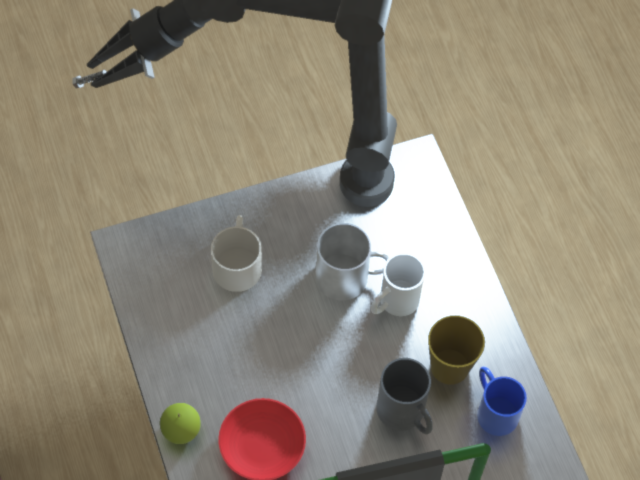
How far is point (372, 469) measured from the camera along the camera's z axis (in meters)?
1.931

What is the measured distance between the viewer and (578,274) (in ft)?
11.010

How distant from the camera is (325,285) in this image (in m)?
2.480

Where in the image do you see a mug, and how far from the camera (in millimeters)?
[344,255], 2543 millimeters

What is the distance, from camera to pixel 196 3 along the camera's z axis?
235.4 cm

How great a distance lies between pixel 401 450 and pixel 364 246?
1.130ft

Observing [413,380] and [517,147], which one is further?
[517,147]

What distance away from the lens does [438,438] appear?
7.852 feet

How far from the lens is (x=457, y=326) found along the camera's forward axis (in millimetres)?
2408

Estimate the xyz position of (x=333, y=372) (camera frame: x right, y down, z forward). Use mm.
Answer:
(22, 218, 2443)

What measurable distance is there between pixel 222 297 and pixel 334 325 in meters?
0.195

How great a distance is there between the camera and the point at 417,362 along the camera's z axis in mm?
2333

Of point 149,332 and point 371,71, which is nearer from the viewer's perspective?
point 371,71

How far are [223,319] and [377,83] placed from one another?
0.485m

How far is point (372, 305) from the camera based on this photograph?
243.1 centimetres

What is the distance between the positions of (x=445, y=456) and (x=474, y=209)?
5.044 ft

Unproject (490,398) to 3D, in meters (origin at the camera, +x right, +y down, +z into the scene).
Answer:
(0.278, 0.258, 2.423)
